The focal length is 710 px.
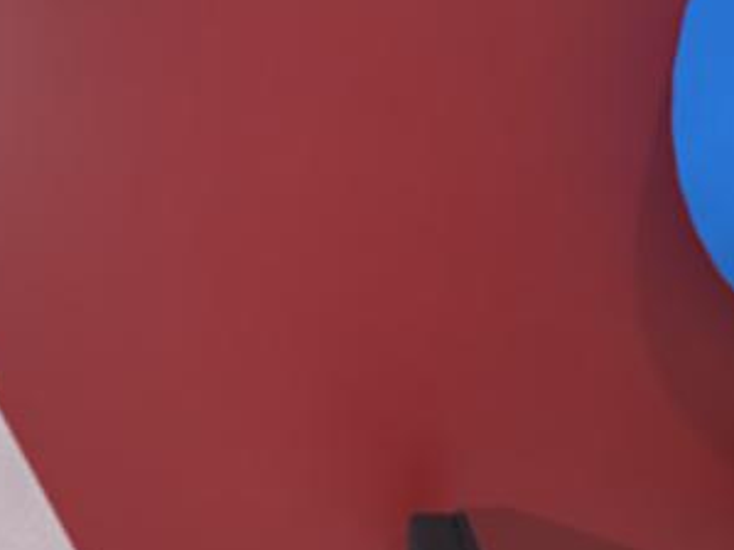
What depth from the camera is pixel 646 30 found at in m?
0.115

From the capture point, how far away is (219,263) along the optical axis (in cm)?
11.4

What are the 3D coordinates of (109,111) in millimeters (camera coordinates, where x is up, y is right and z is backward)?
(25, -40, -108)

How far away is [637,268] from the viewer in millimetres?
123

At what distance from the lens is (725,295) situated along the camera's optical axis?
125mm

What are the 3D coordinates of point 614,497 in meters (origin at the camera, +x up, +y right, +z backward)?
(-0.040, 0.044, -0.131)

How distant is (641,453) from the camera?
0.130 metres

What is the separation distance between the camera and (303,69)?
110 millimetres

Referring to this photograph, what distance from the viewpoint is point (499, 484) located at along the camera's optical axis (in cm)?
12.8

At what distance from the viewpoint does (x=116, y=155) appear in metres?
0.109

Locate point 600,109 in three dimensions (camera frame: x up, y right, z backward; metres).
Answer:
(0.026, 0.037, -0.116)

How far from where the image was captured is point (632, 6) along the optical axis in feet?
0.373
